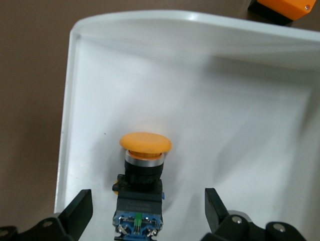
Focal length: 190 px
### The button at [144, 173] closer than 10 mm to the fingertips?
no

